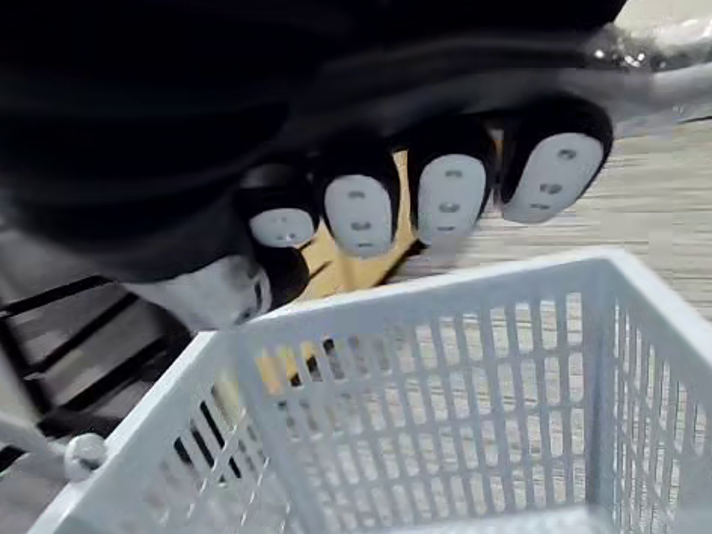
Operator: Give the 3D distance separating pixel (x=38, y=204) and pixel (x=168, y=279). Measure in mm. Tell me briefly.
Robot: The segment joining pixel (x=38, y=204) and pixel (x=168, y=279) has a length of 22 mm.
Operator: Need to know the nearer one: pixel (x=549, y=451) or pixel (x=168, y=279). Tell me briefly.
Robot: Comparing how far pixel (x=549, y=451) and pixel (x=168, y=279) are from the camera, the nearer is pixel (x=168, y=279).
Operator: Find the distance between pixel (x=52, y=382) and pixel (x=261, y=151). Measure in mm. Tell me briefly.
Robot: The distance separating pixel (x=52, y=382) and pixel (x=261, y=151) is roughly 1395 mm.
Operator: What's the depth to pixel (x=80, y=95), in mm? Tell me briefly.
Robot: In camera coordinates, pixel (x=80, y=95) has a depth of 51 mm.
